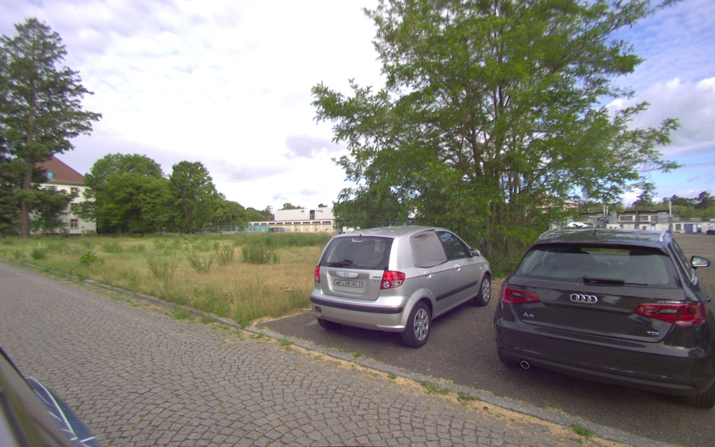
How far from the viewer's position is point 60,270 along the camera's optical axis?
13.7 metres

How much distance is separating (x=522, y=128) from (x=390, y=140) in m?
3.19

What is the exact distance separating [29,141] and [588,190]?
6496 centimetres

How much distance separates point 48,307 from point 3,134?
56.9m

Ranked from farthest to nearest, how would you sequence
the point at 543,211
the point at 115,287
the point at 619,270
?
the point at 543,211 → the point at 115,287 → the point at 619,270

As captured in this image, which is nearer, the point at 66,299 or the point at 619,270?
the point at 619,270

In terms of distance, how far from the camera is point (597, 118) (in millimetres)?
8211

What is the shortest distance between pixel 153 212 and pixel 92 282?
56725 millimetres

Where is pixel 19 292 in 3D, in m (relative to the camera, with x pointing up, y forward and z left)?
(-1.65, 8.96, 8.00)

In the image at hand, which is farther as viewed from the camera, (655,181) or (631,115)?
(655,181)

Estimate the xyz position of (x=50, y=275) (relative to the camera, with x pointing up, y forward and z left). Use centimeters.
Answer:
(-187, 1345, 1091)

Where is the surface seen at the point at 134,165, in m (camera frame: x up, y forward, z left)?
(11.50, 77.94, 45.53)

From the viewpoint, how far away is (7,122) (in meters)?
47.8

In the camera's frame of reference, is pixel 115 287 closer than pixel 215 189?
Yes

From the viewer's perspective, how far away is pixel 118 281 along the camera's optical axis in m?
10.1

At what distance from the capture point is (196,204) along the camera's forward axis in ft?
175

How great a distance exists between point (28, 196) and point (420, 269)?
58706 millimetres

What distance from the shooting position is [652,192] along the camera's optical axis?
12987 mm

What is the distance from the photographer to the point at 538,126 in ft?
30.5

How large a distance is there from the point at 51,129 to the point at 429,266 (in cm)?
6296

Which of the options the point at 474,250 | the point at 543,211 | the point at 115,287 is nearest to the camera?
the point at 474,250

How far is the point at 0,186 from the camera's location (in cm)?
4964

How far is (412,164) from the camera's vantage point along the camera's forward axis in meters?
8.46
